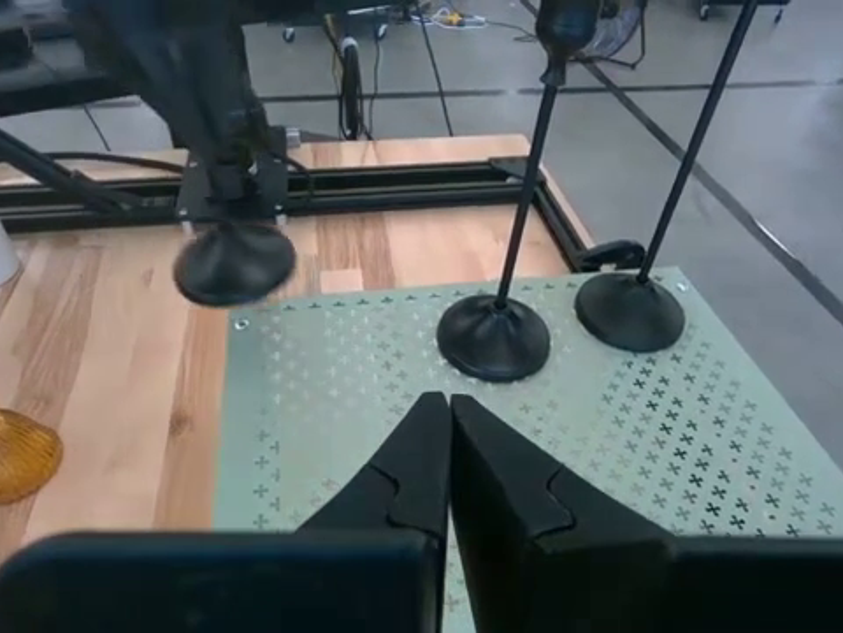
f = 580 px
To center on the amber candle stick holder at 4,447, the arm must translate left.
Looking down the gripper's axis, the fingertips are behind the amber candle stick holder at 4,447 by 25.0 centimetres.
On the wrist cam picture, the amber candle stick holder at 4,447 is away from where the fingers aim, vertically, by 17.0 centimetres down.
